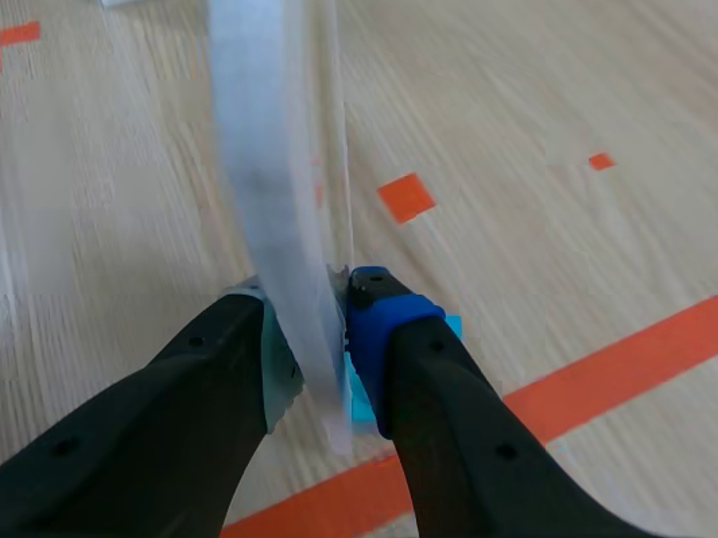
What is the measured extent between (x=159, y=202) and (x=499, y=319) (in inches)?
5.80

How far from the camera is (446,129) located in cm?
24.1

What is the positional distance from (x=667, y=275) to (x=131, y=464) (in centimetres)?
20.3

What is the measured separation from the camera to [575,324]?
193mm

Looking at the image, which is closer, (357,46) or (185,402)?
(185,402)

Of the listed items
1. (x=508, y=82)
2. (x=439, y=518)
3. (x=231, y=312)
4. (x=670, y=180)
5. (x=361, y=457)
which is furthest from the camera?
(x=508, y=82)

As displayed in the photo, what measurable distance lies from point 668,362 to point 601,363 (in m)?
0.025

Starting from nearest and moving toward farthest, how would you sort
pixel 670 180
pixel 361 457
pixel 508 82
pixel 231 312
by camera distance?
pixel 231 312
pixel 361 457
pixel 670 180
pixel 508 82

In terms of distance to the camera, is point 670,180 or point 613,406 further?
point 670,180

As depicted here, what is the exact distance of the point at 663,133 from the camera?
9.34 inches

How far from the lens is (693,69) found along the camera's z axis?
0.258m

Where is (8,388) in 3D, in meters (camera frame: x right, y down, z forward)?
(-0.123, 0.042, 0.188)

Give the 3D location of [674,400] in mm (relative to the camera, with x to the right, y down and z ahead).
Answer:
(110, 46, 178)

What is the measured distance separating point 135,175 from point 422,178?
12.5 centimetres

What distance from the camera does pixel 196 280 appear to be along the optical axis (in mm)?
207

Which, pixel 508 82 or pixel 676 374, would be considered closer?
pixel 676 374

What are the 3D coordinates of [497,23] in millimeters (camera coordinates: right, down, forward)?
(74, -131, 277)

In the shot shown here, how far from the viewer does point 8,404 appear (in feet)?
0.607

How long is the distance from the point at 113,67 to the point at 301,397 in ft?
0.642

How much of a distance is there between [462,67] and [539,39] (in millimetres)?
48

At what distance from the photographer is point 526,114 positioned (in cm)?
24.5

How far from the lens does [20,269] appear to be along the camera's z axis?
21.1 cm

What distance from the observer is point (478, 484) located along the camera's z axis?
0.060 m
